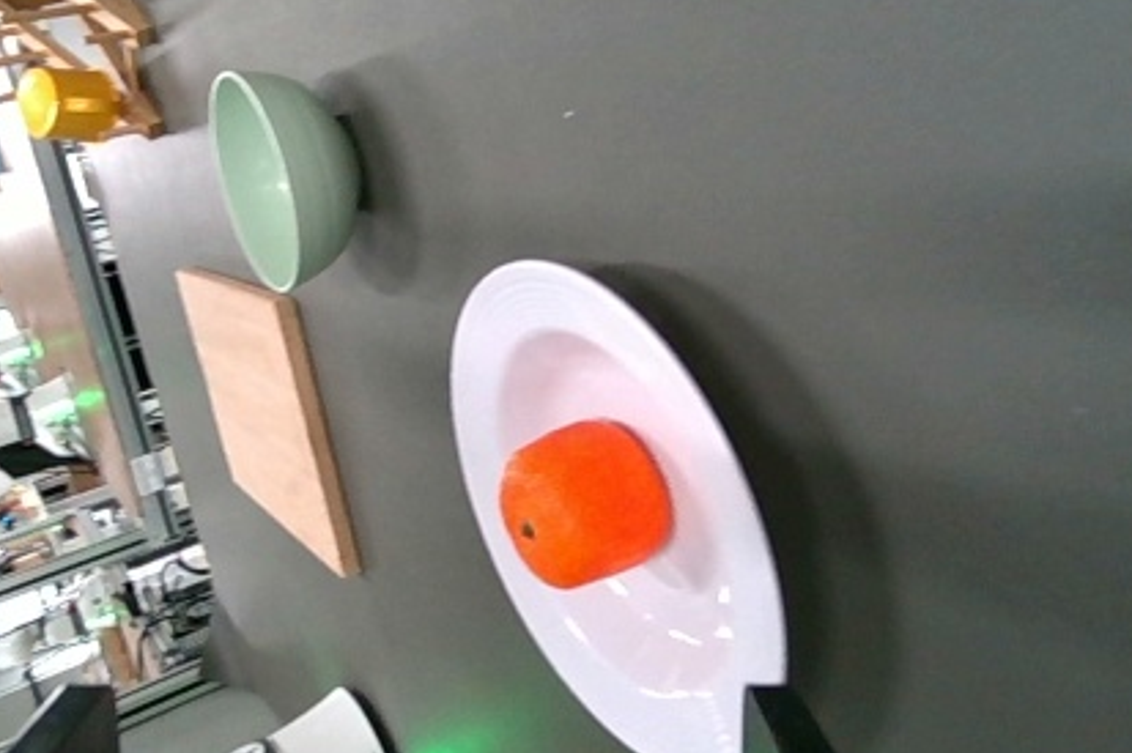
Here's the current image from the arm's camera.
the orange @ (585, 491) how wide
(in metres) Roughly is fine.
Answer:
About 0.06 m, judging by the image.
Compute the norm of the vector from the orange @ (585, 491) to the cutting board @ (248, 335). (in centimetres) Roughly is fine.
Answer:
Somewhere around 56 cm.
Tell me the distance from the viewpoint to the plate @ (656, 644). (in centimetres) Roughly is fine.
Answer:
Maybe 45 cm.
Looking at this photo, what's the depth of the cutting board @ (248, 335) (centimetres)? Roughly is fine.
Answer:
I'd estimate 91 cm.
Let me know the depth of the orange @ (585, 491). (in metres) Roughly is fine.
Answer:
The camera is 0.41 m from the orange @ (585, 491).
